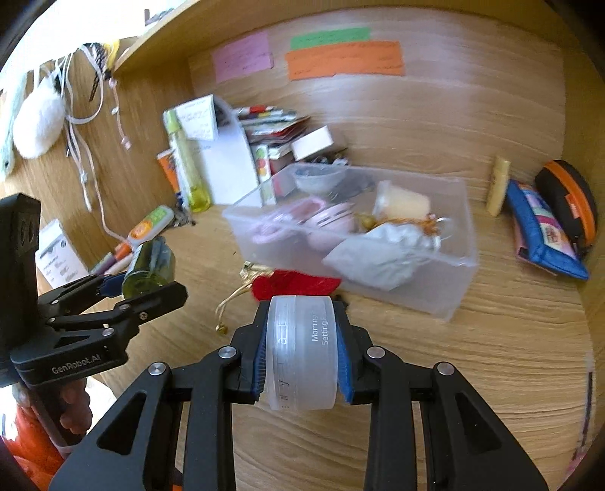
What is the distance between the camera and pixel (421, 287), in mm? Digits only.
Answer:
178
Let me know the depth of pixel (117, 182). In mm, please. Digits only.
Answer:
340
the camera and pixel (441, 308) less than 300 millimetres apart? Yes or no?
Answer:
Yes
